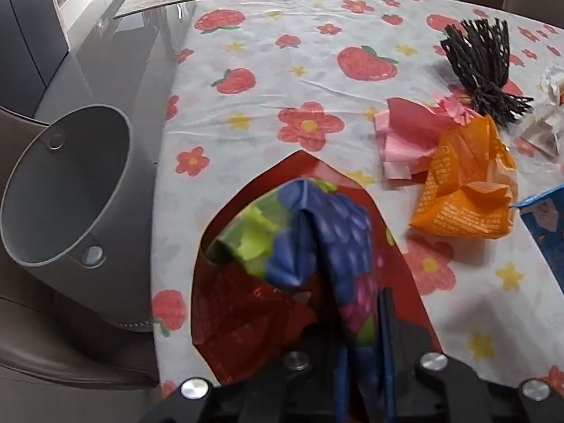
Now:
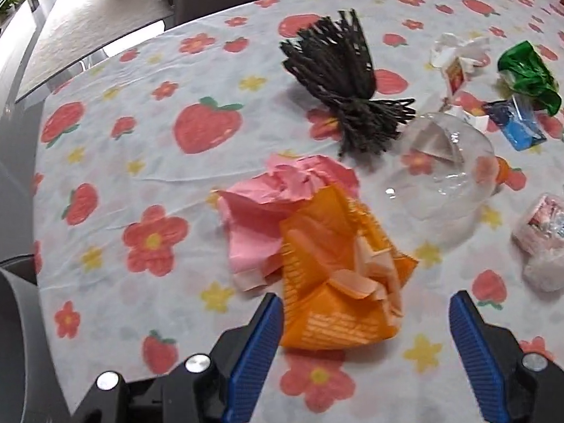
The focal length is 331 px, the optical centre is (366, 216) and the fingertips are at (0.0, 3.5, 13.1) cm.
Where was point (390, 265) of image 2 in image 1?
[516, 181]
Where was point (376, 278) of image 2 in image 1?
[505, 184]
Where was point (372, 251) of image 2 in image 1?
[506, 167]
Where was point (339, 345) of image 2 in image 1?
[465, 231]
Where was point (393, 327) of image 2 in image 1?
[509, 225]
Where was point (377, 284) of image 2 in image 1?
[507, 186]
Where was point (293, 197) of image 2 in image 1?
[455, 119]
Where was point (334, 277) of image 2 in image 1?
[468, 184]
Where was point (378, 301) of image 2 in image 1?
[507, 198]
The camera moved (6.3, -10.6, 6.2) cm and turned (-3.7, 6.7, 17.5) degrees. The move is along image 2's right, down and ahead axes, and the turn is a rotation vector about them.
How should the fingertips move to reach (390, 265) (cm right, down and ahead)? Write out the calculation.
In image 1: (516, 181)
Lens distortion: large, but it mostly cancels out here
Without the rotation = (516, 181) rotated by (3.7, -6.7, -17.5) degrees = (454, 125)
Parallax in y = 125 - 265 = -140 px
Pixels from centre = 125 - 216 = -91 px
Depth = (focal length * move down - pixels from centre * move ahead) / parallax = (331 * (-10.6) - (-91) * 6.2) / (-140) = (-3508.6 - (-564.2)) / (-140) = -2944.4 / (-140) = 21.0 cm
Right of the camera = (x - centre x) * depth / focal length = (390 - 366) * 21.0 / 331 = 1.5 cm
Down from the camera = (y - centre y) * depth / focal length = (265 - 216) * 21.0 / 331 = 3.1 cm
From the fingertips = (right, down, depth) - fingertips = (1.5, 3.1, 21.0) - (0.0, 3.5, 13.1) = (1.5, -0.4, 7.9) cm
Between the fingers? no
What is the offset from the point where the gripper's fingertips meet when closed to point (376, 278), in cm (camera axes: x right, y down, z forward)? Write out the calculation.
In image 1: (505, 184)
Lens distortion: small
Without the rotation = (505, 184) rotated by (3.7, -6.7, -17.5) degrees = (445, 131)
Parallax in y = 131 - 278 = -147 px
Pixels from centre = 131 - 216 = -85 px
Depth = (focal length * move down - pixels from centre * move ahead) / parallax = (331 * (-10.6) - (-85) * 6.2) / (-147) = (-3508.6 - (-527)) / (-147) = -2981.6 / (-147) = 20.3 cm
Right of the camera = (x - centre x) * depth / focal length = (376 - 366) * 20.3 / 331 = 0.6 cm
Down from the camera = (y - centre y) * depth / focal length = (278 - 216) * 20.3 / 331 = 3.8 cm
From the fingertips = (right, down, depth) - fingertips = (0.6, 3.8, 20.3) - (0.0, 3.5, 13.1) = (0.6, 0.3, 7.2) cm
Between the fingers? no
